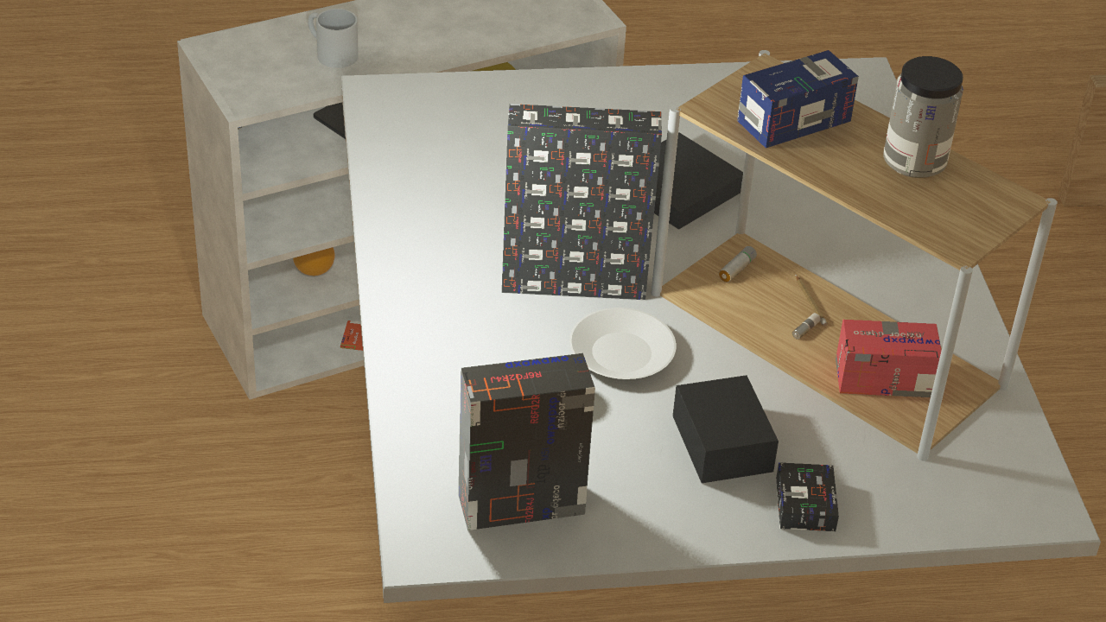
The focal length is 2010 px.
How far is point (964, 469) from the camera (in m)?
2.622
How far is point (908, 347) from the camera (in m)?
2.675
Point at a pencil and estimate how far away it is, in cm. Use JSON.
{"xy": [811, 301], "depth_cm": 284.2}
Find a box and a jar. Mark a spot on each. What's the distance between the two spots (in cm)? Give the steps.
Box: pixel (580, 200), depth: about 273.4 cm
Jar: pixel (924, 117), depth: about 249.2 cm
Offset in the image plane: about 43.2 cm
Depth offset = 273.4 - 249.2 = 24.2 cm
Distance = sqrt(offset in the image plane^2 + depth offset^2) = sqrt(43.2^2 + 24.2^2) = 49.5 cm
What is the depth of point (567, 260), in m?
2.804
